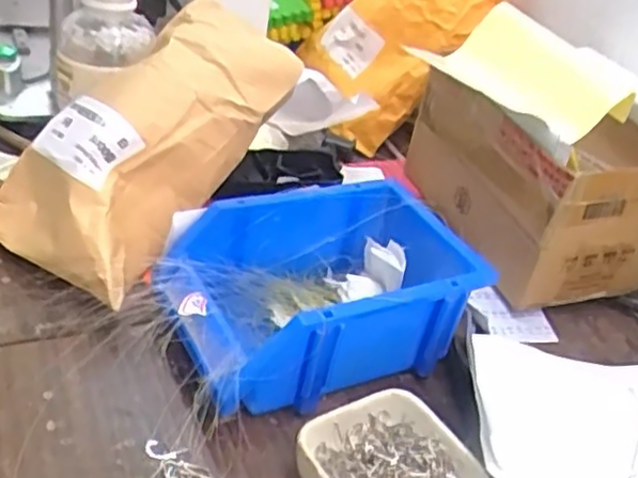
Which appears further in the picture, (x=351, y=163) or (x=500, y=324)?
(x=351, y=163)

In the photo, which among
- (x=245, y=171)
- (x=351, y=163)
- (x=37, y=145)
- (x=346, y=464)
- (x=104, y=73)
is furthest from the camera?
(x=351, y=163)

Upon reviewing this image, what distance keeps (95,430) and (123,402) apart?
0.022m

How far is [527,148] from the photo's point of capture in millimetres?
490

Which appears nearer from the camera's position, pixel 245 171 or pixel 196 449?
pixel 196 449

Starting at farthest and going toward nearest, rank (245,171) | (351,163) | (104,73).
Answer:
1. (351,163)
2. (245,171)
3. (104,73)

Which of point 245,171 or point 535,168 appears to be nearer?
point 535,168

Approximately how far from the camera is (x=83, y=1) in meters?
0.541

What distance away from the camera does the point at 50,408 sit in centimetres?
39.2

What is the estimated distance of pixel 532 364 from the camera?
1.662 feet

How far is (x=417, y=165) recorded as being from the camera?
632 millimetres

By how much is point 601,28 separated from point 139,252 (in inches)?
19.97

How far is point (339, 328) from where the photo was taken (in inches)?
15.11

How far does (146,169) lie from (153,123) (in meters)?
0.032

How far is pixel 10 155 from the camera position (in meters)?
0.594

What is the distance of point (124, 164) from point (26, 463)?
0.191 m

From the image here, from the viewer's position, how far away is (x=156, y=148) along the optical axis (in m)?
0.473

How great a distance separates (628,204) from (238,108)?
0.277 metres

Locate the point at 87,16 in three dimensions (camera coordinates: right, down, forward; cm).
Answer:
(-17.5, -16.8, 53.7)

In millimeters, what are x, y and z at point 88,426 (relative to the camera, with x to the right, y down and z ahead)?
(-126, 103, 390)

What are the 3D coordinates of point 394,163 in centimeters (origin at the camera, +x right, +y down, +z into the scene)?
(7.2, -7.1, 67.3)

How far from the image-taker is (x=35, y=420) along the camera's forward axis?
38.3 centimetres

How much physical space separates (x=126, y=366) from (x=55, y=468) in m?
0.071
